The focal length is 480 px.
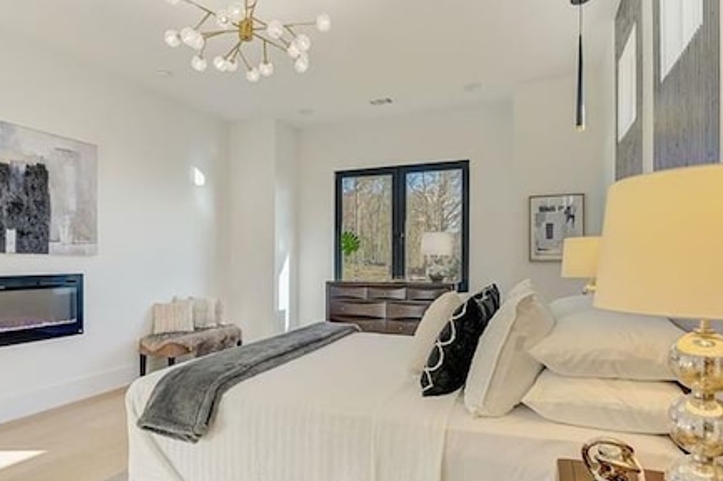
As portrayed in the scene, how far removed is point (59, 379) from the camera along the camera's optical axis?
386cm

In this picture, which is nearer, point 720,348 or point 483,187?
point 720,348

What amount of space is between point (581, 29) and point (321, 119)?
10.4ft

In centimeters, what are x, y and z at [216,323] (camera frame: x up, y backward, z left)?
(-89, -509, 156)

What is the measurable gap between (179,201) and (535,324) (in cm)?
443

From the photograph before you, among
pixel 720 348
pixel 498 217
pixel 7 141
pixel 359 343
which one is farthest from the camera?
pixel 498 217

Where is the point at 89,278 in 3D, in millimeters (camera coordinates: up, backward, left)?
(-330, -4143, 2378)

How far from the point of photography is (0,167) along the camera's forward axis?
11.4ft

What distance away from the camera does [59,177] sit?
3.90m

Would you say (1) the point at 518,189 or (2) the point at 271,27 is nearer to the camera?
(2) the point at 271,27

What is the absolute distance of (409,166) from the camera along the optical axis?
5.76 metres

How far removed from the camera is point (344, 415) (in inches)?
64.9

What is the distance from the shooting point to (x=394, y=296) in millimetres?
5128

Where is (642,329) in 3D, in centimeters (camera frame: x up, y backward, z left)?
(-29, -154, -90)

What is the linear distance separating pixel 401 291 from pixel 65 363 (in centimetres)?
315

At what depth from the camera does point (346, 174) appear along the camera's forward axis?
6.07m

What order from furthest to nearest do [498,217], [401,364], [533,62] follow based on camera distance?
[498,217] > [533,62] > [401,364]

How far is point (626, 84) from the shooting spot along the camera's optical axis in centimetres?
332

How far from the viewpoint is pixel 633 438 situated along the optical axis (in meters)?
1.42

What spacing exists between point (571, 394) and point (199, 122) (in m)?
5.07

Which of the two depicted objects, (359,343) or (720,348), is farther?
(359,343)

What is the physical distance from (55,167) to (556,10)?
13.1ft

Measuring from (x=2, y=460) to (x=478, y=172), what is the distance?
15.8 feet
